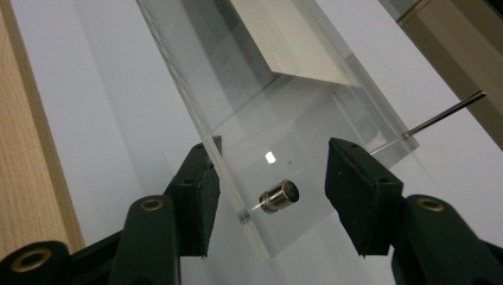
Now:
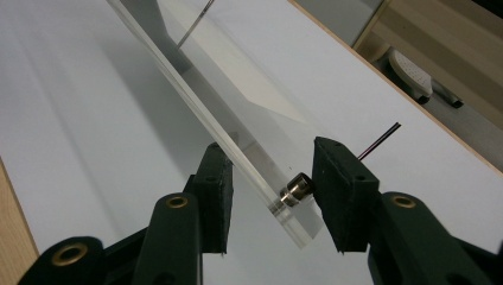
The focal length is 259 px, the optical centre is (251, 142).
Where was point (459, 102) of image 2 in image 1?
hidden
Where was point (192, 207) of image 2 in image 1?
on the gripper
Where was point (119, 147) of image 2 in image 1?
[164, 30]
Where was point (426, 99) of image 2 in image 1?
hidden
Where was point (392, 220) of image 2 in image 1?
on the gripper
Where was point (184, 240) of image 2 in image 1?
on the gripper
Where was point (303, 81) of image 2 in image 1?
[360, 38]
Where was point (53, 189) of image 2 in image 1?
[76, 48]
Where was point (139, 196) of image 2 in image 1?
[185, 91]
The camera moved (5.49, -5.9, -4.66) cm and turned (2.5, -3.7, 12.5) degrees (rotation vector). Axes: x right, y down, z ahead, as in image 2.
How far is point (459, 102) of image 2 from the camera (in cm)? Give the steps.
Same point in image 1: hidden, so can't triangulate
Depth by eye ≈ 174.8 cm
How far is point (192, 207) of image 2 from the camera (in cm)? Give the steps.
Same point in image 1: it moves with the camera, so can't triangulate
Depth by eye ≈ 6.7 cm
